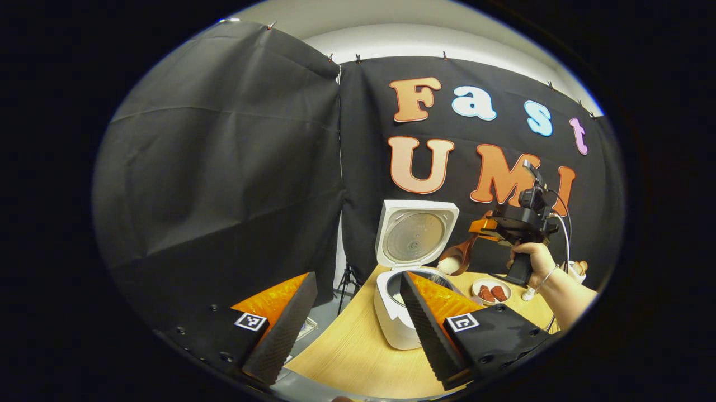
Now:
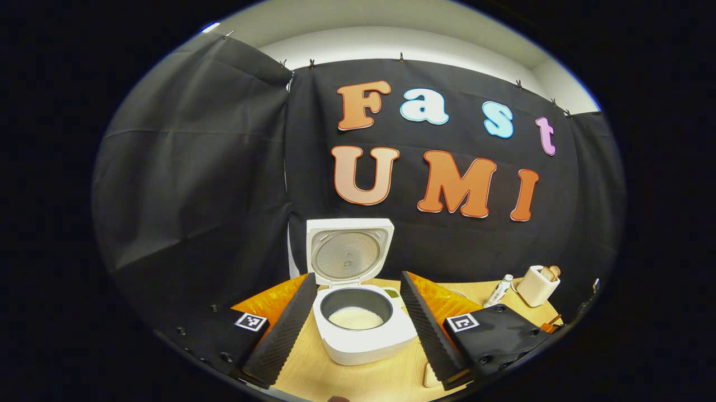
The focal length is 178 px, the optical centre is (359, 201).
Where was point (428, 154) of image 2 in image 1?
[480, 147]
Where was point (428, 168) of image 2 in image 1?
[481, 160]
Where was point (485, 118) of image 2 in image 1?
[528, 116]
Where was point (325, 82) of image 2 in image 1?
[375, 76]
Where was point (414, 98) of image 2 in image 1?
[464, 95]
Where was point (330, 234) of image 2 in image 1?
[406, 214]
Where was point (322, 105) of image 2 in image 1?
[375, 98]
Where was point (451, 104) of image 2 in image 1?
[497, 102]
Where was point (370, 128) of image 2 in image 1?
[424, 121]
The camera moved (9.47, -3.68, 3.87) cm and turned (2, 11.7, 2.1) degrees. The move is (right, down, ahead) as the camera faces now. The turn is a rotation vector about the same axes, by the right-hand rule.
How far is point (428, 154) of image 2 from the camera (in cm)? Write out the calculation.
In image 1: (480, 147)
Lens distortion: too large to triangulate
Depth by eye ≈ 69.9 cm
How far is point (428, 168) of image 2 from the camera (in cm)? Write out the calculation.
In image 1: (481, 160)
Lens distortion: too large to triangulate
Depth by eye ≈ 70.9 cm
